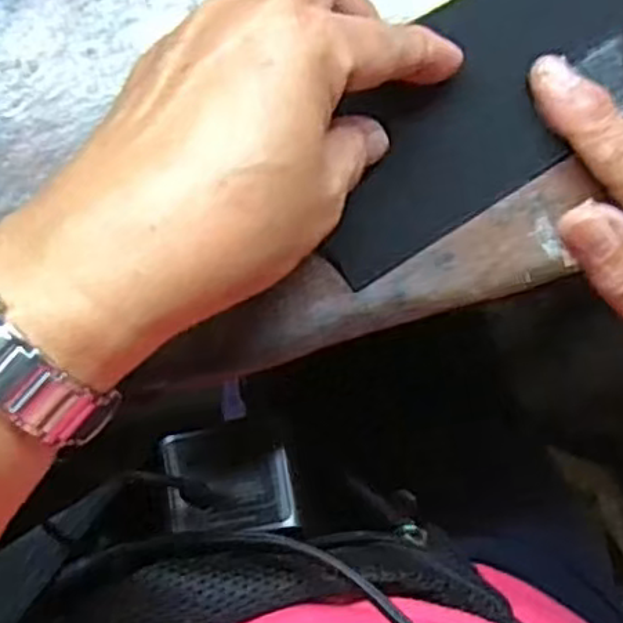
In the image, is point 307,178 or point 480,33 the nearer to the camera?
point 307,178

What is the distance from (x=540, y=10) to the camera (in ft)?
1.02

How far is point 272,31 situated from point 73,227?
0.07 m

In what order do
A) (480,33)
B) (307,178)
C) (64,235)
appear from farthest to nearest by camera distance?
(480,33)
(307,178)
(64,235)

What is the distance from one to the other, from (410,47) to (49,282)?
136 millimetres

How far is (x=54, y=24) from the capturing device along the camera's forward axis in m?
0.28

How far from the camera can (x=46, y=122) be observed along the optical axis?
277mm

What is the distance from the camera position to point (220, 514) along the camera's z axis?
0.32 meters

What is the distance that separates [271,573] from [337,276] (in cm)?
10.5

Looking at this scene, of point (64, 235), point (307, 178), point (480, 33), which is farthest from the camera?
point (480, 33)

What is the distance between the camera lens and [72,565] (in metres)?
0.33

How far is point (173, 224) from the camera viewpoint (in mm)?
192

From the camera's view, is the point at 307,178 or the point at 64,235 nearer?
the point at 64,235

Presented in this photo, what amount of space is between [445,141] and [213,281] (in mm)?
130

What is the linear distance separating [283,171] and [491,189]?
0.11 meters

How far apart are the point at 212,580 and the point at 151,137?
6.22 inches

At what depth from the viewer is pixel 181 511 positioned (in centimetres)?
32.1

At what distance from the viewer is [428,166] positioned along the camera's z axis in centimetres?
29.7

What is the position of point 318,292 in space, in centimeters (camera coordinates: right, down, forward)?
(0.1, -0.6, 28.2)

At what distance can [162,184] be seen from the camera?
0.20 metres

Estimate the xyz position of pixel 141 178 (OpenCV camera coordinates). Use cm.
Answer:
(-4.0, -3.1, 19.5)

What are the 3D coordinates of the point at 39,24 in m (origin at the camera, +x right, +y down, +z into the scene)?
(-0.092, -0.097, 0.282)
